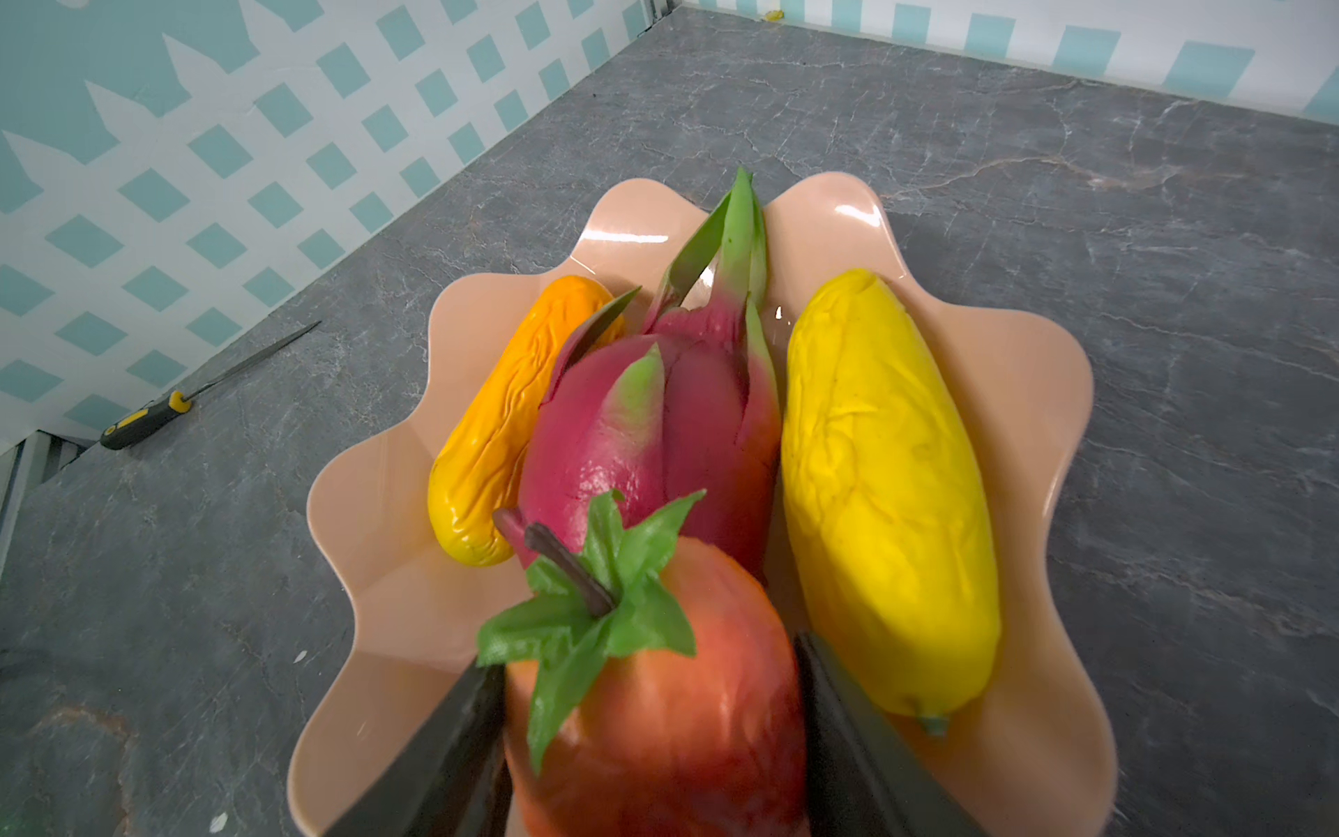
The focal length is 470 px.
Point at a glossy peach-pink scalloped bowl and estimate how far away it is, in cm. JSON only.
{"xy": [1025, 754], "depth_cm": 9.4}
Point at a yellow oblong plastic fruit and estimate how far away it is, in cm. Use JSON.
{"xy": [886, 495], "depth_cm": 11.2}
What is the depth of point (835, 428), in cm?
12.5
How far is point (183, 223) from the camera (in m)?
0.407
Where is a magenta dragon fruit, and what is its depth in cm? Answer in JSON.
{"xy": [662, 411], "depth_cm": 13.2}
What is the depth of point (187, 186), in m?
0.396
